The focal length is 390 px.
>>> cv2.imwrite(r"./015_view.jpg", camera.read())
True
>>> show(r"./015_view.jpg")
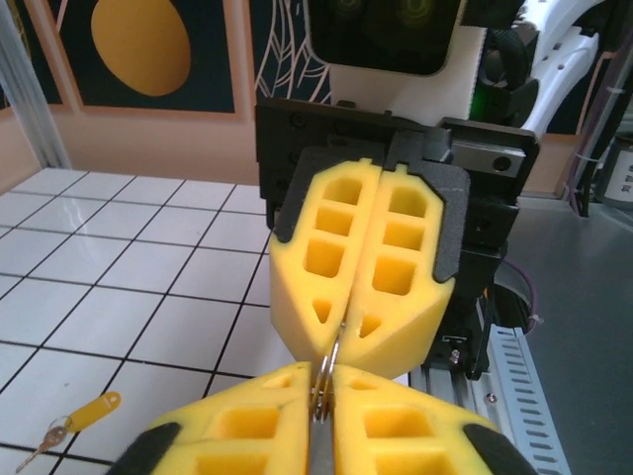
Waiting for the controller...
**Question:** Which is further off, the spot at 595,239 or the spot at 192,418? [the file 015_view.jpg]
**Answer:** the spot at 595,239

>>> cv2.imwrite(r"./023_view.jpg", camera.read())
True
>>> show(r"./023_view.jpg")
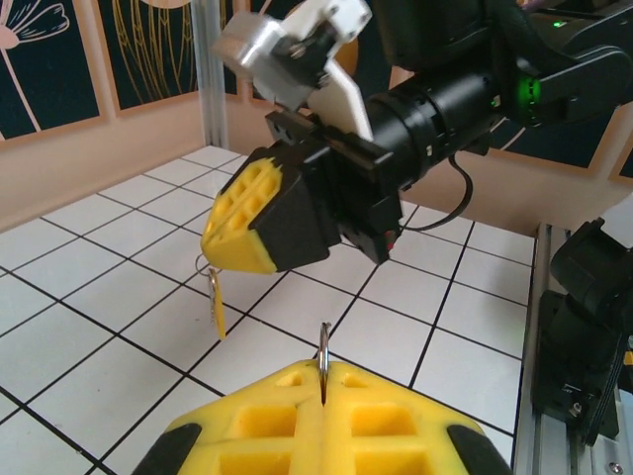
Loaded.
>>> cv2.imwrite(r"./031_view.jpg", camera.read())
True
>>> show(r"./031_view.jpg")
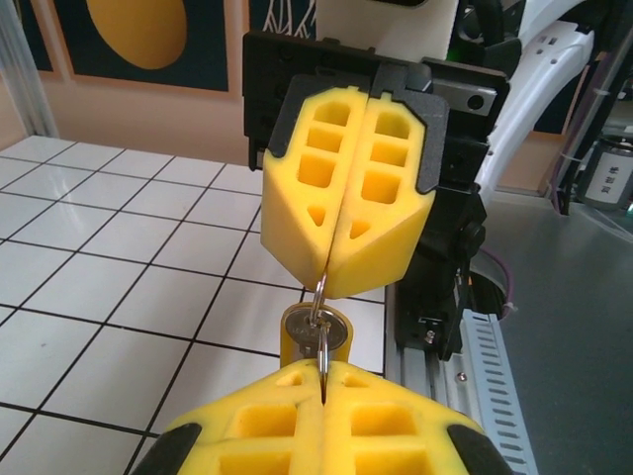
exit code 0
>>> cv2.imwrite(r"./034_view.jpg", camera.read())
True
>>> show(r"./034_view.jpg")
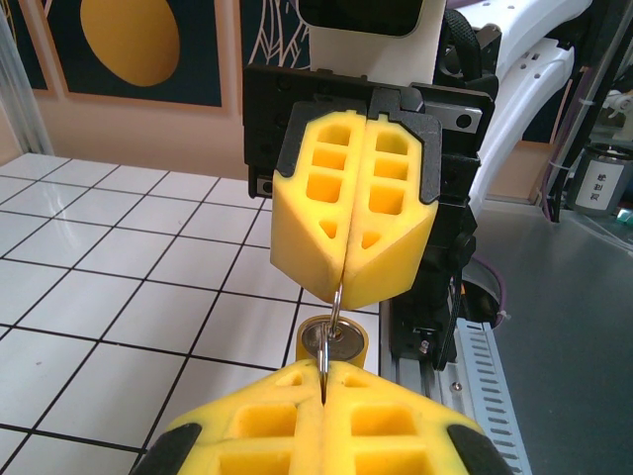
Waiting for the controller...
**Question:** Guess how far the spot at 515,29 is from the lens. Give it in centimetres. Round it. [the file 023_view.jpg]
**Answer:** 21 cm

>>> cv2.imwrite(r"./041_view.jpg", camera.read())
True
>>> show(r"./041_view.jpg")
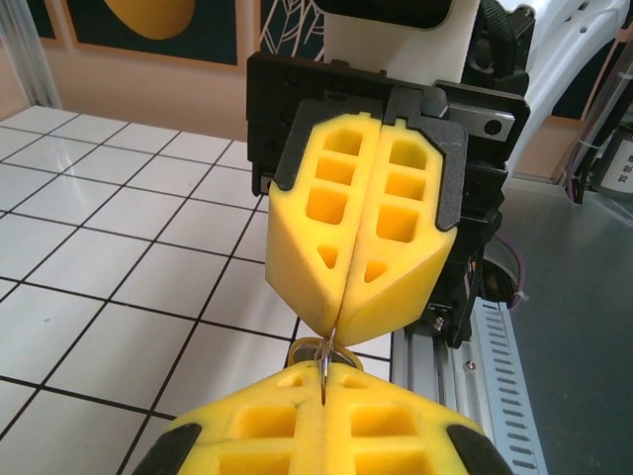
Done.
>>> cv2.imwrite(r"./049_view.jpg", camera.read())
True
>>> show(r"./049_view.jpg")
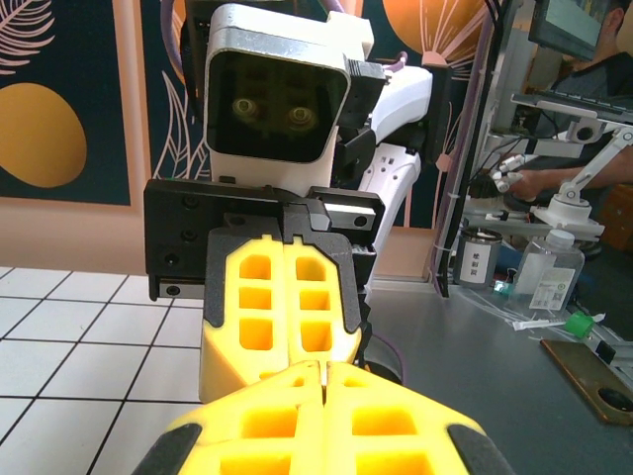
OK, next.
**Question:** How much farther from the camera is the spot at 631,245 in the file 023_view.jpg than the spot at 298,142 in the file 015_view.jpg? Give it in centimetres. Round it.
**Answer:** 20 cm

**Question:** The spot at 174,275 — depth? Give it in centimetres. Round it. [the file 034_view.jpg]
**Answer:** 51 cm

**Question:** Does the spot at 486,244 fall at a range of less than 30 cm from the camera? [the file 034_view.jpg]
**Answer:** no

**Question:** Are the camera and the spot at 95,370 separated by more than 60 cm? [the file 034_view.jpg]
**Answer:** no

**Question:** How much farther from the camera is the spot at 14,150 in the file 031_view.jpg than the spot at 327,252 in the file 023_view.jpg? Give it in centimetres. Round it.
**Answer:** 47 cm

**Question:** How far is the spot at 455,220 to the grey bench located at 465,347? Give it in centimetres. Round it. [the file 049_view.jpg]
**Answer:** 24 cm

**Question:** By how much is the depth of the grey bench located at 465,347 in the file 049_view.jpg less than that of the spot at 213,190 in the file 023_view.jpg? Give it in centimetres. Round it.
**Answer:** 9 cm

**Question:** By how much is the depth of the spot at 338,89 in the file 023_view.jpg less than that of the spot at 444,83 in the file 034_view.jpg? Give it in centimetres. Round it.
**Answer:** 7 cm

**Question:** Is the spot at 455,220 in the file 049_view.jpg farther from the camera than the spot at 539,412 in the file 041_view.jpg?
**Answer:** yes

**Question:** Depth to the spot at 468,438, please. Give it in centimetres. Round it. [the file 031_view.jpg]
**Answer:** 6 cm

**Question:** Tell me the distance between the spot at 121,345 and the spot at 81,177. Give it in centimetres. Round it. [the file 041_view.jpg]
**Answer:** 32 cm

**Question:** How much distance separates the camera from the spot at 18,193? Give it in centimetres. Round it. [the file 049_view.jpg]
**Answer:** 72 cm

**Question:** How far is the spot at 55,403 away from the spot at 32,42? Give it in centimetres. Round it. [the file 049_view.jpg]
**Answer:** 56 cm

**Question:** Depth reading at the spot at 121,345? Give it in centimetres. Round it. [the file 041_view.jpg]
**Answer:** 37 cm

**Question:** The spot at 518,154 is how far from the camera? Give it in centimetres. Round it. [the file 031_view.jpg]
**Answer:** 69 cm

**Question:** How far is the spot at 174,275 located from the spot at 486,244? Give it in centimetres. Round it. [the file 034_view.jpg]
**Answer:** 46 cm

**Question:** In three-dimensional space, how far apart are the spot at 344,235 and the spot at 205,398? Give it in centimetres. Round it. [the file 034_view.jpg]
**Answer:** 32 cm

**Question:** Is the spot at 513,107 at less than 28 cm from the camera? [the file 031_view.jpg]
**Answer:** no

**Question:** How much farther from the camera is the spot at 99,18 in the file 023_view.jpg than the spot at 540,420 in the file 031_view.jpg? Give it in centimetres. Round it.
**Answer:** 28 cm

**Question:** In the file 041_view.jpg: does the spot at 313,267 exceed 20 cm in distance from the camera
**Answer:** no

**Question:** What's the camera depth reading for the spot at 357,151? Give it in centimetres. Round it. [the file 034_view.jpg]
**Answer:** 12 cm

